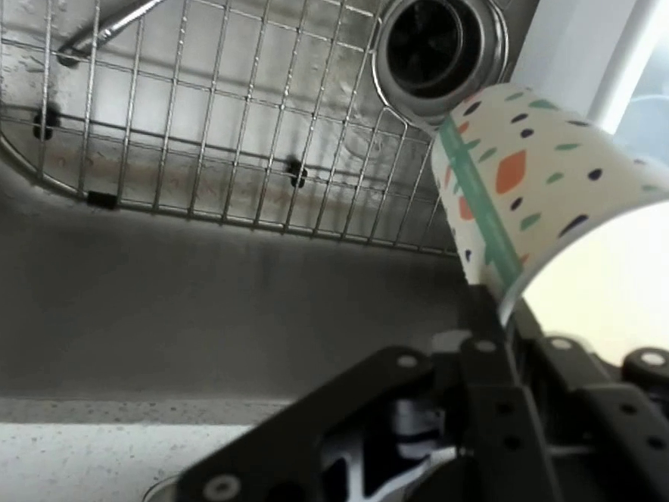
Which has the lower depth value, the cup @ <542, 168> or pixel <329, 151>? The cup @ <542, 168>.
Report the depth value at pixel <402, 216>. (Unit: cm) ~53.5 cm.
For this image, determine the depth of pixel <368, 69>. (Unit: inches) ~18.4 in.
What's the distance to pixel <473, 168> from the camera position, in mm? ~183 mm.
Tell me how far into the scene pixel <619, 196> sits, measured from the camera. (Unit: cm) ~13.2 cm.
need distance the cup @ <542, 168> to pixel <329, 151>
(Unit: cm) ~34.9 cm.
